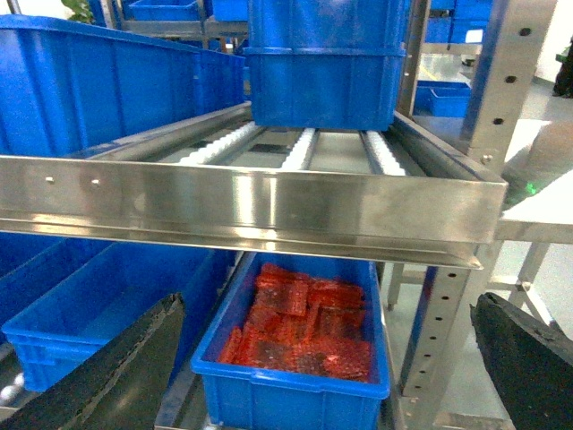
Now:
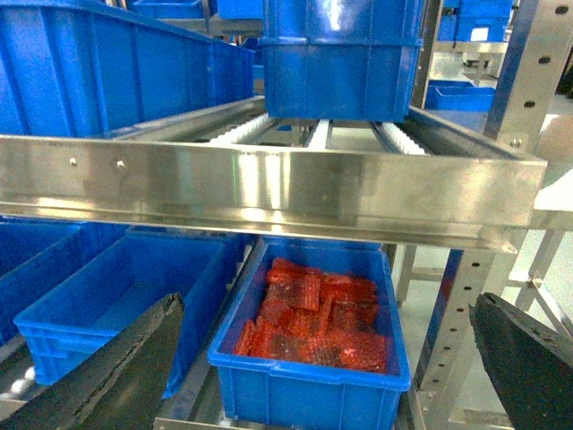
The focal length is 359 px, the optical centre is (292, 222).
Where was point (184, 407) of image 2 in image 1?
[170, 413]
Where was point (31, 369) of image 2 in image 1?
[20, 376]
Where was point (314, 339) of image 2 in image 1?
[299, 345]
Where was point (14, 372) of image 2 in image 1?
[2, 379]
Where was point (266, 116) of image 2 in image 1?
[252, 124]
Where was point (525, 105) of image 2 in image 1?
[495, 122]
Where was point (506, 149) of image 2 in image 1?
[472, 167]
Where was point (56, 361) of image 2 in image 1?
[44, 368]
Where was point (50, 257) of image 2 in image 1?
[41, 263]
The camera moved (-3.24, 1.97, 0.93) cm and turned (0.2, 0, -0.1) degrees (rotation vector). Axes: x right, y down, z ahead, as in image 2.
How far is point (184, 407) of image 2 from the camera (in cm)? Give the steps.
Match in image 1: (170, 413)
Lens distortion: small
Without the rotation = (170, 413) rotated by (-0.2, 0, 0.1) degrees = (169, 414)
Disparity in x = 169 - 184 = -15 px
Pixels from centre = 169 - 292 = -123 px
Depth = (focal length * move right - pixels from centre * move ahead) / disparity = (359 * (-3.24) - (-123) * 0.93) / (-15) = (-1163.16 - (-114.39)) / (-15) = -1048.77 / (-15) = 69.9 cm
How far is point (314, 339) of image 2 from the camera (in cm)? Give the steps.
Match in image 1: (299, 345)
Lens distortion: small
Without the rotation = (299, 345) rotated by (-0.2, 0, 0.1) degrees = (299, 346)
Disparity in x = 299 - 314 = -15 px
Pixels from centre = 299 - 292 = 7 px
Depth = (focal length * move right - pixels from centre * move ahead) / disparity = (359 * (-3.24) - 7 * 0.93) / (-15) = (-1163.16 - 6.51) / (-15) = -1169.67 / (-15) = 78.0 cm
